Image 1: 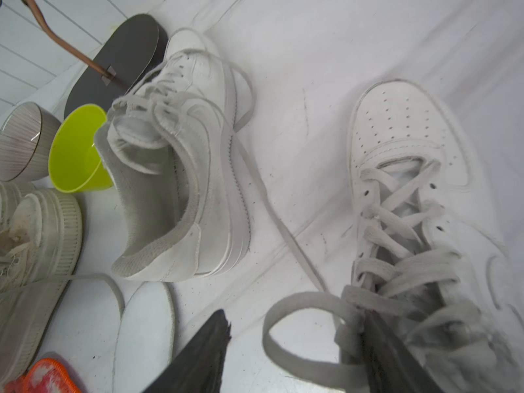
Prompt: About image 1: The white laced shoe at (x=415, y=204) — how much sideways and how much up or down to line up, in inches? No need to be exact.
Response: right 3 in and up 1 in

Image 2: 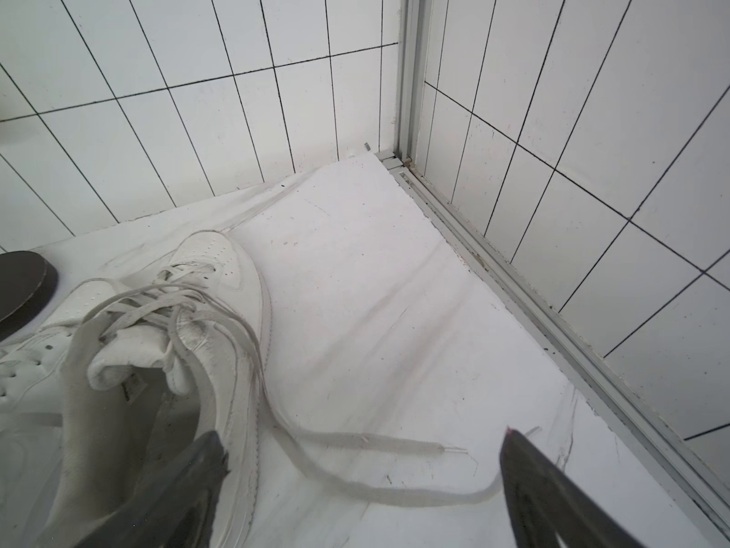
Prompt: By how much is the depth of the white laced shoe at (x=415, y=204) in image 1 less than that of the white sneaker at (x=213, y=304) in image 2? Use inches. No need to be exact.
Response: 4 in

